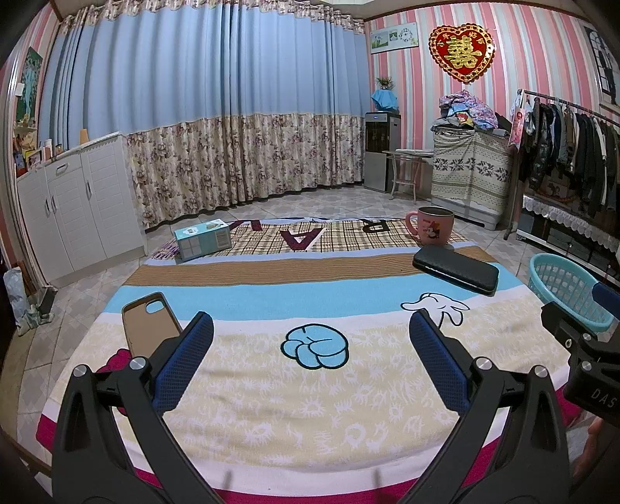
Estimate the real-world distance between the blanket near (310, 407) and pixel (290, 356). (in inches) roughly 2.5 inches
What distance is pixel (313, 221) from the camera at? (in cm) 58.2 centimeters, roughly.
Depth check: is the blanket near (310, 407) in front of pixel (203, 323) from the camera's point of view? nope
